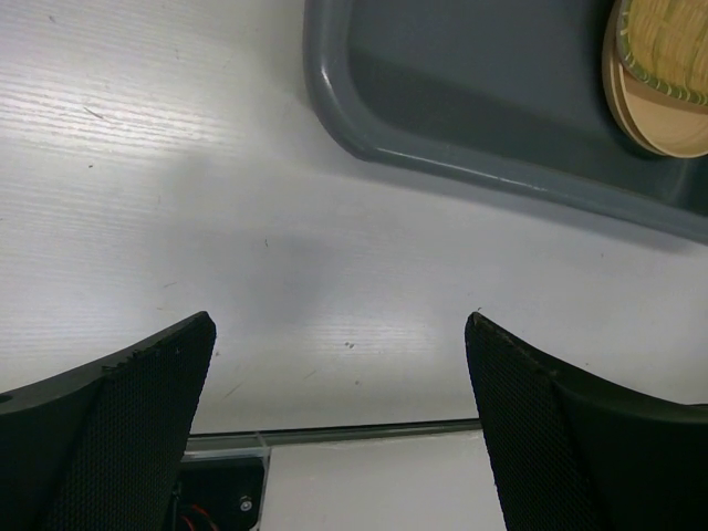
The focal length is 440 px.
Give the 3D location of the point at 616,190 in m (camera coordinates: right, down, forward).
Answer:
(0.166, -0.050, 0.273)

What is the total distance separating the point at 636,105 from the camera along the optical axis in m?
0.412

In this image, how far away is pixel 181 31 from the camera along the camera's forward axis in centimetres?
29.4

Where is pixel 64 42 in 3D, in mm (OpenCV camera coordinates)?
(-184, -145, 274)

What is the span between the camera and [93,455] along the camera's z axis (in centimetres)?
8.1

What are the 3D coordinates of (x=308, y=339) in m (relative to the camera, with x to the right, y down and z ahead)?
(-0.041, 0.061, 0.384)

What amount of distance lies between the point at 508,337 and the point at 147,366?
3.60 inches

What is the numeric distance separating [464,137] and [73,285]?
33.5cm

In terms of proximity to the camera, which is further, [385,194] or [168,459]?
[385,194]

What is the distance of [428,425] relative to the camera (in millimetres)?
456

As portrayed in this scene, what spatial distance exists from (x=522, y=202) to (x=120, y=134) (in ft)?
1.168

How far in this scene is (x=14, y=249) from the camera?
291 mm

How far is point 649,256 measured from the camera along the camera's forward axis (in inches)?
20.29

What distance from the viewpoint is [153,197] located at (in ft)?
1.028

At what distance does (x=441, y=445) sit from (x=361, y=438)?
0.318 feet

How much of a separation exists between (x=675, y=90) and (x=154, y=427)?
505mm

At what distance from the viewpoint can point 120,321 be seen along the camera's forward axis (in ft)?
1.067

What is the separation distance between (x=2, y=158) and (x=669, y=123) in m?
0.572

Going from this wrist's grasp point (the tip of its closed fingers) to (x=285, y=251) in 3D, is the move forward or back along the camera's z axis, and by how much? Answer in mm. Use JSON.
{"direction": "forward", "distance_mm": 208}

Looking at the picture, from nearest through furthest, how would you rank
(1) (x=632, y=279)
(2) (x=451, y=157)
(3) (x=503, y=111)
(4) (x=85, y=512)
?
(4) (x=85, y=512)
(2) (x=451, y=157)
(3) (x=503, y=111)
(1) (x=632, y=279)

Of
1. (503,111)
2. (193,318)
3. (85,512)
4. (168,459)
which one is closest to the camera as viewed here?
(85,512)

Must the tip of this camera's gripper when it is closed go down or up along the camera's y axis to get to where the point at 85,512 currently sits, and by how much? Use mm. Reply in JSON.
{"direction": "down", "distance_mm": 28}

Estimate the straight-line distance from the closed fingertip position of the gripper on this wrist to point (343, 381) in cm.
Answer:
27.1

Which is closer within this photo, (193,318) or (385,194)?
(193,318)

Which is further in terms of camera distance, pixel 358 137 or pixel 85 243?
pixel 85 243

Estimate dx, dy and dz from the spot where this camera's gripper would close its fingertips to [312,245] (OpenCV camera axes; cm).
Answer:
(-2.9, -3.7, 21.5)

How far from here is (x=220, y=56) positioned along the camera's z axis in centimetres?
30.7
